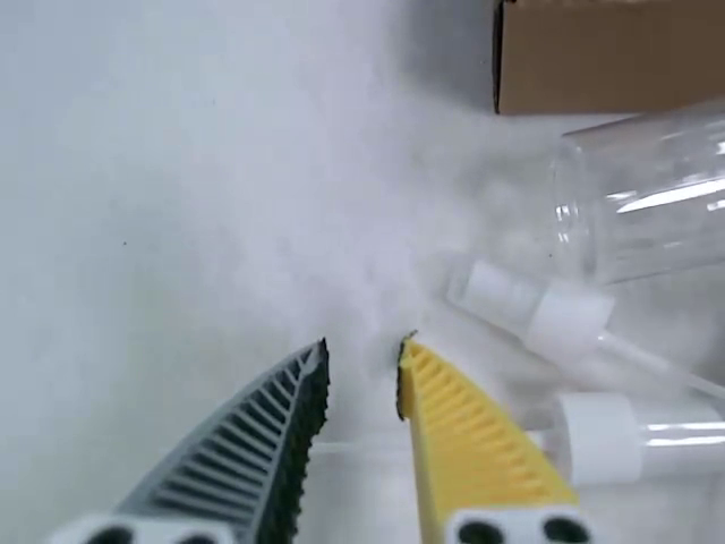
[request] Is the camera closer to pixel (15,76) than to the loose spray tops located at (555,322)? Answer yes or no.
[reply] No
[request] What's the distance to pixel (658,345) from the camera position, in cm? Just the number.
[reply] 14.7
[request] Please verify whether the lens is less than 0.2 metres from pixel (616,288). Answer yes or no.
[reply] Yes
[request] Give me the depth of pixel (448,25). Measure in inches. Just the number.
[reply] 7.9
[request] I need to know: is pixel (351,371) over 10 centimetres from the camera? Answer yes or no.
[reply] Yes
